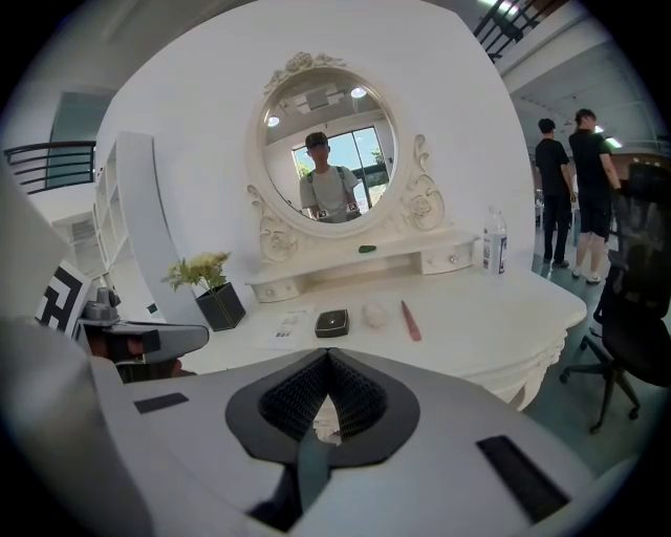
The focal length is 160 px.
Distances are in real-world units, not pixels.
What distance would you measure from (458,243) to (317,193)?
0.46 metres

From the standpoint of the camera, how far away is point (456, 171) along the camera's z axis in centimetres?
40.2

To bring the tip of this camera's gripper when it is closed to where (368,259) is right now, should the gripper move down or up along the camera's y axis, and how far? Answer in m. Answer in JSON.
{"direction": "up", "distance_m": 0.080}

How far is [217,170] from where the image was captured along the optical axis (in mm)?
504

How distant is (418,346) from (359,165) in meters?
0.53

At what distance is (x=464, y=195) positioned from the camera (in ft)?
1.39

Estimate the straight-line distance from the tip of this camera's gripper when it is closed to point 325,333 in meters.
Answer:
0.20

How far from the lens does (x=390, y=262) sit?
53.4 centimetres

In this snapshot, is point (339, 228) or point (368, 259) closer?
point (368, 259)

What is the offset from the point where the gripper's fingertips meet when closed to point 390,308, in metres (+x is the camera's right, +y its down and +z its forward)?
(0.131, 0.033, 0.225)

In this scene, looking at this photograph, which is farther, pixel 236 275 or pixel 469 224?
pixel 236 275

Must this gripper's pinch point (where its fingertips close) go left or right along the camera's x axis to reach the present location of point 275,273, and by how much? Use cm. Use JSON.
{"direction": "left", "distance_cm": 19.2}

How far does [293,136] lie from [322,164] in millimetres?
153

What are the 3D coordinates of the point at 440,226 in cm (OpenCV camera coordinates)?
(35.8, -14.6, 46.3)

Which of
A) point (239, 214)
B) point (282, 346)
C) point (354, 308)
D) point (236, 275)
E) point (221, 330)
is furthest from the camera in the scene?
point (236, 275)

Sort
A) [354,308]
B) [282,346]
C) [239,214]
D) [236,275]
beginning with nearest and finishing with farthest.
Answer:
[282,346], [354,308], [239,214], [236,275]

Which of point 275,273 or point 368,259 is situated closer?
point 368,259

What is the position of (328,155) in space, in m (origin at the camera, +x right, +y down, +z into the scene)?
(-0.017, -0.384, 0.467)

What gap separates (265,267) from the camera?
605 millimetres

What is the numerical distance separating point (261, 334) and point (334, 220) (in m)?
0.41

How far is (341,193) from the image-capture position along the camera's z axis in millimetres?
501

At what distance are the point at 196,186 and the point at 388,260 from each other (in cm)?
88.5

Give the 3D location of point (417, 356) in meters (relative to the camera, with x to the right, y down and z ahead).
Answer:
(0.126, 0.129, 0.205)

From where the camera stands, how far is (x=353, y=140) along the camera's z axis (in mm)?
438

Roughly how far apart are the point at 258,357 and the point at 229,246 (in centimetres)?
52.5

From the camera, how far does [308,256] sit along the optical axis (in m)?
0.57

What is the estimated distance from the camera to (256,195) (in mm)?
508
